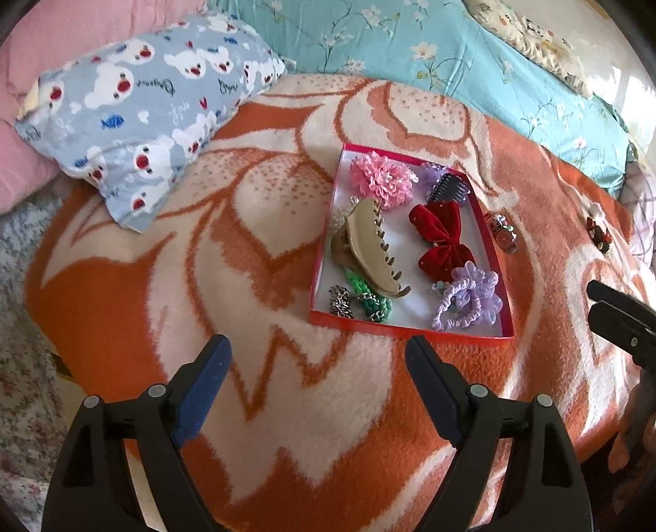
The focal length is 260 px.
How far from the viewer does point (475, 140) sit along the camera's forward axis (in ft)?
1.564

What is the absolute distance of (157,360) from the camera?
0.639ft

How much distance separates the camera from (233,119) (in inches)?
16.95

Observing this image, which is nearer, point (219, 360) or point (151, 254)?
point (219, 360)

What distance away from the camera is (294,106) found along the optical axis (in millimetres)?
462

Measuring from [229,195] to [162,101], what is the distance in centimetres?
17.4

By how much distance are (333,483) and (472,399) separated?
0.153 meters

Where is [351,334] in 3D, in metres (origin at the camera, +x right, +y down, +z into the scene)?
(0.021, 0.061, 0.224)

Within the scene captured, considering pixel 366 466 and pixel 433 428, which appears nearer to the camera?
pixel 366 466

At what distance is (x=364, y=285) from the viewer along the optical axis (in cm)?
23.5

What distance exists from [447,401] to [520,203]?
1.680ft

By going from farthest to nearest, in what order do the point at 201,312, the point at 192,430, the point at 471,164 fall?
the point at 471,164, the point at 201,312, the point at 192,430

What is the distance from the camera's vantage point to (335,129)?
0.436 metres

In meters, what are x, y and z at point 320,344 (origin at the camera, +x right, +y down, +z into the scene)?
(-0.006, 0.065, 0.208)

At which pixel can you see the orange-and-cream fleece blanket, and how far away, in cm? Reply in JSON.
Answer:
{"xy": [121, 312], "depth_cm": 20.8}

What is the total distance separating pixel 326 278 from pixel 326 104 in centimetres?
41.2

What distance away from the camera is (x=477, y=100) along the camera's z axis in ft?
1.548

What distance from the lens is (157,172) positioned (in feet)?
0.904
